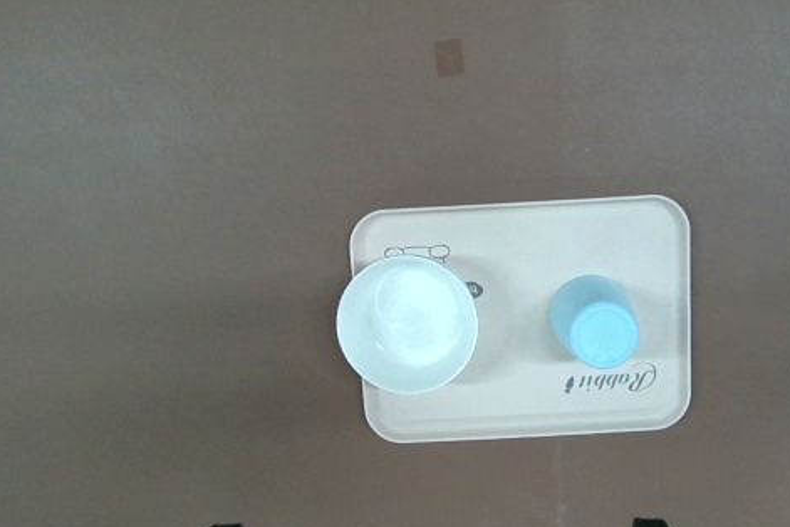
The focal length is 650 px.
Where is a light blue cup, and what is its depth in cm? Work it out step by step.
Position in the image: (591, 314)
Endpoints: (559, 340), (630, 304)
Size in pixels = √((630 - 559)² + (340 - 304)²) = 80 px
Real size ≈ 6.4 cm
Depth = focal length · real size / size in pixels = 650 · 6.4 / 80 = 52.0 cm
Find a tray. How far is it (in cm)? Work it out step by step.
Position in the image: (524, 388)
Endpoints: (517, 204), (530, 435)
Size in pixels = √((530 - 517)² + (435 - 204)²) = 231 px
Real size ≈ 22.0 cm
Depth = focal length · real size / size in pixels = 650 · 22.0 / 231 = 61.9 cm
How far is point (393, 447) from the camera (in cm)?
62.8
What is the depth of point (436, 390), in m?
0.616
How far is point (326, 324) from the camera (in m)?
0.608
